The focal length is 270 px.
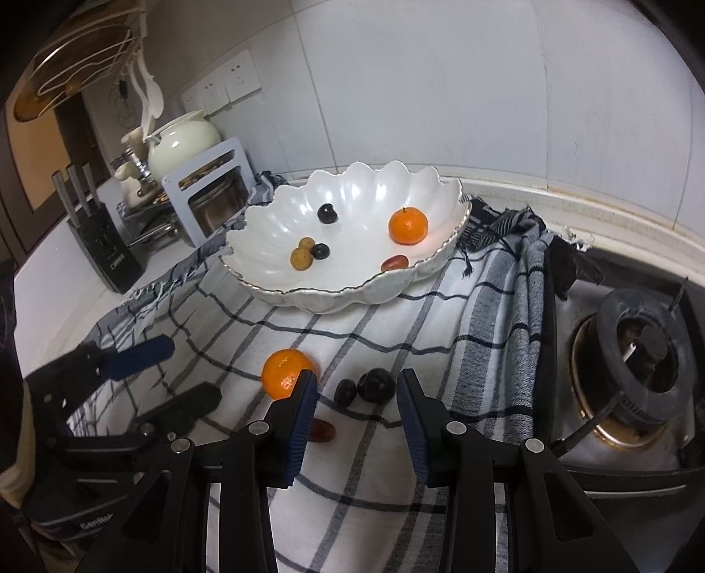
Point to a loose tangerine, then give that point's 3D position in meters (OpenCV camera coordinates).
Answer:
[287,373], at (-0.052, 0.052, 0.193)

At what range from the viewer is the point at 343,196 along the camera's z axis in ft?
1.273

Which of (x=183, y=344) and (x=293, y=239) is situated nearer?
(x=183, y=344)

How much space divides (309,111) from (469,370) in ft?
1.428

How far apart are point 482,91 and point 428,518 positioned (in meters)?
0.427

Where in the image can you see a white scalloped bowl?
(282, 291)

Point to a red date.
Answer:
(324, 431)

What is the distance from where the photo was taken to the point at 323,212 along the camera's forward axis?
0.374 m

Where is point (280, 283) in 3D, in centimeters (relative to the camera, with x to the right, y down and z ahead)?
(-8.7, -2.2, 29.8)

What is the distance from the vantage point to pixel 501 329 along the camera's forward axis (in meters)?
0.205

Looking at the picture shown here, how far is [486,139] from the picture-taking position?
0.287 meters

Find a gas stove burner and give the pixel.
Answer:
(639, 353)

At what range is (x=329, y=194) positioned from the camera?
388 millimetres

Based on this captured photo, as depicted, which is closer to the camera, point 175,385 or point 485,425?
point 485,425

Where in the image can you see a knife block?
(104, 247)

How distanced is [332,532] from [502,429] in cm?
12.9

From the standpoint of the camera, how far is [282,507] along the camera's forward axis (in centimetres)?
14.7

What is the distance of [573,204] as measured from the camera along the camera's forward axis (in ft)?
0.878

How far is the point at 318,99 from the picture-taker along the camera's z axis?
0.338 meters

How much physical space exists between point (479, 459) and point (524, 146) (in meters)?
0.375

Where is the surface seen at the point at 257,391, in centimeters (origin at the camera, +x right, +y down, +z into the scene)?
(-8.9, 7.9, 22.2)

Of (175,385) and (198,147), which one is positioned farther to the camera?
(198,147)
